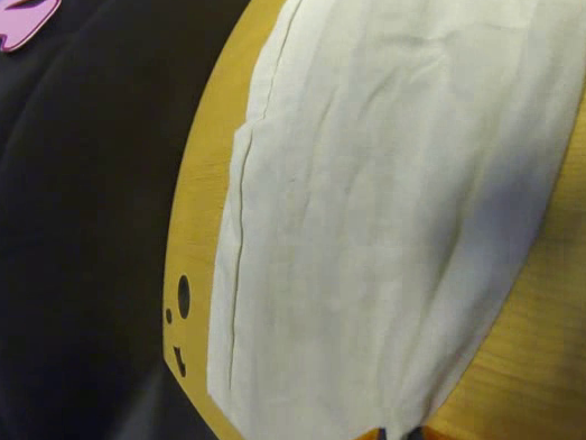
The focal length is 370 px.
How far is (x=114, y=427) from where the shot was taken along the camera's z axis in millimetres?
450

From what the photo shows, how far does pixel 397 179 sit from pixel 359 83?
7.4 cm

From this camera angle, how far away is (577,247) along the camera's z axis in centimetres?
7.9

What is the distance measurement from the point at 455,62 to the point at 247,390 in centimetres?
26.2

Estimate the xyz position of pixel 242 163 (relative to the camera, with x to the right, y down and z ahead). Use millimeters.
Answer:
(-44, -54, 298)

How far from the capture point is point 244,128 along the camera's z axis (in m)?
0.317

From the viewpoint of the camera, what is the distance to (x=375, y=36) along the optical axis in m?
0.174

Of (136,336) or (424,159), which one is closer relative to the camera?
(424,159)

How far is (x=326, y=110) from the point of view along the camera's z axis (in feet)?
0.663

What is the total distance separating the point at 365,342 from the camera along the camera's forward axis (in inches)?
5.57

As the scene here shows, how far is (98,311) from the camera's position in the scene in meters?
0.501

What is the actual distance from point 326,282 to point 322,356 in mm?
43

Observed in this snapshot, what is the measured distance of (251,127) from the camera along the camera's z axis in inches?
11.95

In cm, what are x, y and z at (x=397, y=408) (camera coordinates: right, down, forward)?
(3.7, 8.2, 11.6)

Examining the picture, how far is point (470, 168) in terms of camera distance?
112 mm

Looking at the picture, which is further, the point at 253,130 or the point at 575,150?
the point at 253,130

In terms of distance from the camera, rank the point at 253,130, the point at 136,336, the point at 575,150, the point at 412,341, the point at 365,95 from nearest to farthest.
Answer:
the point at 575,150, the point at 412,341, the point at 365,95, the point at 253,130, the point at 136,336

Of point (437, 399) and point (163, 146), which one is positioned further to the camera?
point (163, 146)

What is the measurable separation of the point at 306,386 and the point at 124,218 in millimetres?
479

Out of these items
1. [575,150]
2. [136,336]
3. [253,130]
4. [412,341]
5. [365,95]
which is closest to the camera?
[575,150]

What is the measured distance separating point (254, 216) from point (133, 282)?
38.2 cm

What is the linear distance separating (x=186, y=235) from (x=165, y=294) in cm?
15.9

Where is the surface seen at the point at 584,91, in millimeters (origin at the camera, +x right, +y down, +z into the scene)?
(88, -54, 82)
